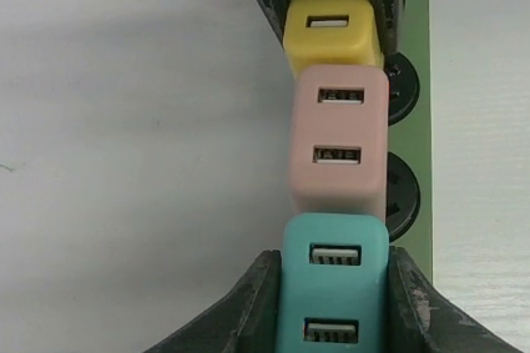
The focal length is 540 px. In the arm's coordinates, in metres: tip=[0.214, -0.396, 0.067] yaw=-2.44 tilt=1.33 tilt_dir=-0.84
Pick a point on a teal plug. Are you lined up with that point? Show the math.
Teal plug: at (334, 246)
Where the gripper would land, going straight down: (334, 259)
Gap right in the picture ≈ 0.002 m
Gap up in the picture ≈ -0.003 m
Picture right, in the arm's axes = (cos(yaw), sin(yaw)) = (cos(-2.44), sin(-2.44)) = (-0.764, -0.645)
Picture up, in the arm's axes = (-sin(yaw), cos(yaw)) = (0.645, -0.764)
Move = gap right × picture right + gap up × picture up = 0.002 × (-0.764, -0.645) + (-0.003) × (0.645, -0.764) = (-0.003, 0.001) m
New position = tip + move = (0.214, -0.396) + (-0.003, 0.001) = (0.211, -0.395) m
Length of the move = √((-0.003)² + 0.001²) = 0.003 m
Lined up (within 0.02 m)? 0.003 < 0.02, so yes
